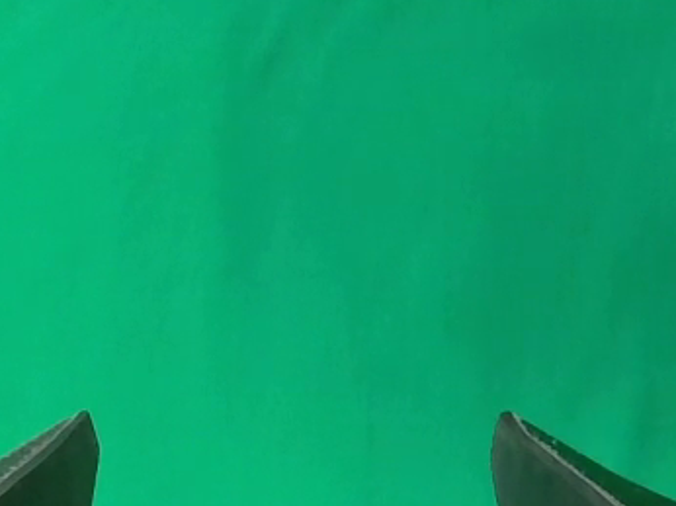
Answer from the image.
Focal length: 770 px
Only counting the approach direction, the green cloth @ x=311, y=172 is forward of the fingertip plane by 0.131 m.
